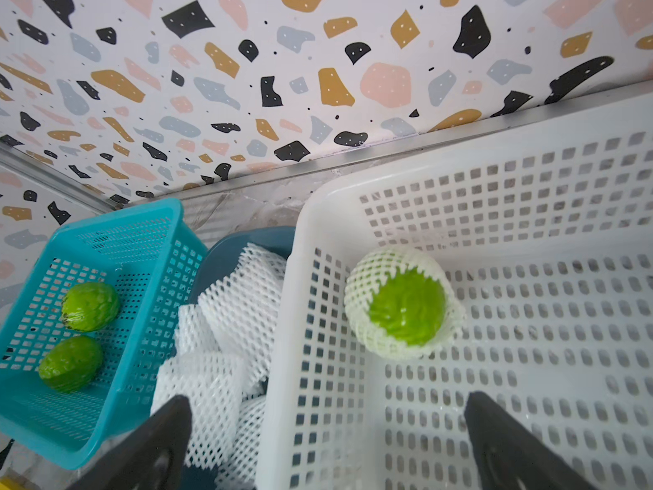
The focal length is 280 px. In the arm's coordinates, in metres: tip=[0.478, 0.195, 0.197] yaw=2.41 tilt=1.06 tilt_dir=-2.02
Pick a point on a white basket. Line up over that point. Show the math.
White basket: pixel (410, 169)
Where the gripper would land: (422, 418)
Error right in the picture ≈ 0.033 m, after correcting for the viewing angle (in raw pixels, the point is left of the landing spot)
Error up in the picture ≈ 0.148 m
Picture right, in the arm's axes = (cos(yaw), sin(yaw)) = (cos(2.41), sin(2.41)) = (-0.744, 0.668)
Picture up, in the arm's axes = (-sin(yaw), cos(yaw)) = (-0.668, -0.744)
Move = error right × picture right + error up × picture up = 0.033 × (-0.744, 0.668) + 0.148 × (-0.668, -0.744) = (-0.123, -0.088) m
Goal = tip + move = (0.478, 0.195) + (-0.123, -0.088) = (0.355, 0.107) m
Length of the move = √((-0.123)² + (-0.088)²) = 0.151 m
Lined up before moving (within 0.02 m)? 0.151 ≥ 0.02, so no
